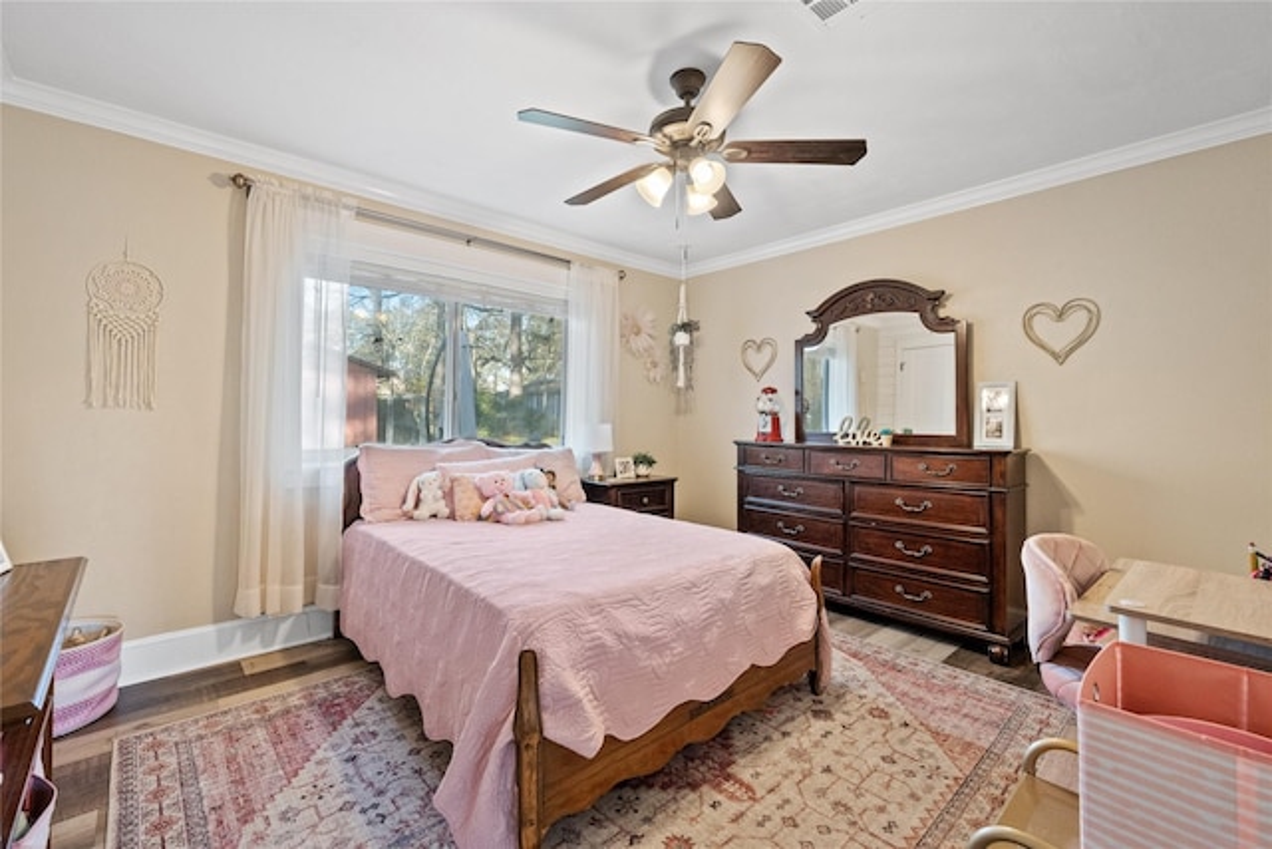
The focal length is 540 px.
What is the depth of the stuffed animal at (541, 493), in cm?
312.7
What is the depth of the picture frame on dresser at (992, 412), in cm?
315.0
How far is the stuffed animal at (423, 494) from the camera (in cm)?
294.7
